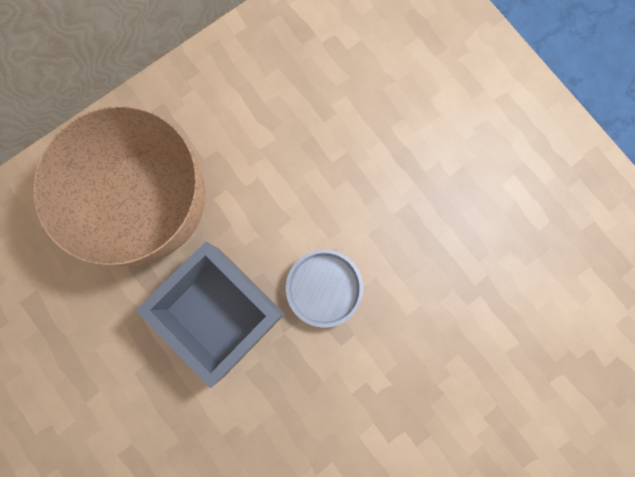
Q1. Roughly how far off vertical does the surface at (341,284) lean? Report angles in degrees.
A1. 90 deg

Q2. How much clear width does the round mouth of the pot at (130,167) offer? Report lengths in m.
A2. 0.11 m

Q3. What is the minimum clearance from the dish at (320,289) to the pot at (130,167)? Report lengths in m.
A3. 0.08 m

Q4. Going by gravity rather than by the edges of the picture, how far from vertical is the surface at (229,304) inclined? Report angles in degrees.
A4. 90 deg

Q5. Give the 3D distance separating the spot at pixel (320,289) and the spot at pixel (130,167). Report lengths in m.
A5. 0.19 m

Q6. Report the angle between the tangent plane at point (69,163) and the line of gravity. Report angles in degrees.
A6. 9 deg

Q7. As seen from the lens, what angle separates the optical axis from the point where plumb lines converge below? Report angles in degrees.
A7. 8 deg

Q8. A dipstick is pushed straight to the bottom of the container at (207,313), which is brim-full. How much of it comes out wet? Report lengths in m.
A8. 0.04 m

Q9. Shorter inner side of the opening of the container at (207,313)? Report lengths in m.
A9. 0.05 m

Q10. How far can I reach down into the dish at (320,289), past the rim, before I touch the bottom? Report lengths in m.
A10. 0.01 m

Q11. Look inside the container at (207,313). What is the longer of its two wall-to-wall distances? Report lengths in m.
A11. 0.06 m

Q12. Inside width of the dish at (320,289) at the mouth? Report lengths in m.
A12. 0.05 m

